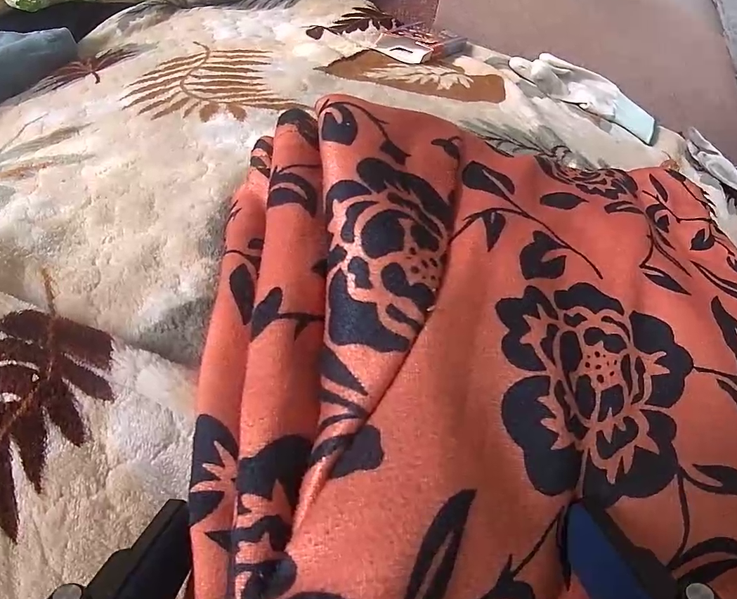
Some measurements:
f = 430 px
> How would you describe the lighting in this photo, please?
Bright, with daylight-like illumination.
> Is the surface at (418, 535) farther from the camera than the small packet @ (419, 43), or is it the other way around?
the small packet @ (419, 43)
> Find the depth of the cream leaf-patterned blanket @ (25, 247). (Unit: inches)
5.9 inches
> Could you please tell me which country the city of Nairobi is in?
Nairobi is in Kenya.
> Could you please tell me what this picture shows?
It shows a folded orange-red fabric with a dark floral print lying on a cream, leaf-patterned fuzzy blanket, with the tips of a gripper at the bottom edge.
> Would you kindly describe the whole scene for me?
A folded orange-red cloth printed with dark flowers and leaves rests on a plush cream blanket decorated with brown leaves. Behind it are a pair of pale work gloves and a small box or packet, with a bluish-grey item at the upper left. Two dark gripper jaws reach in from the bottom of the view.
